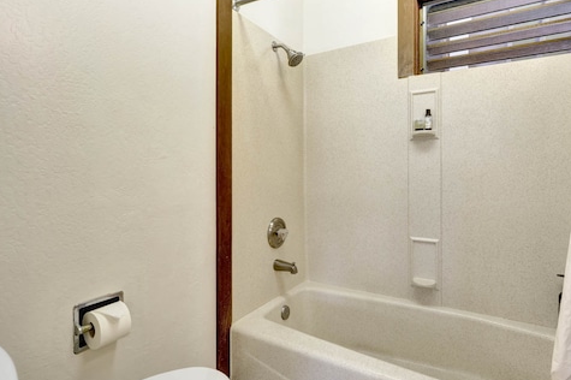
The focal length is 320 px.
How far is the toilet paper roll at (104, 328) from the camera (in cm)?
96.9
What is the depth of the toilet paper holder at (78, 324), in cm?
96.6
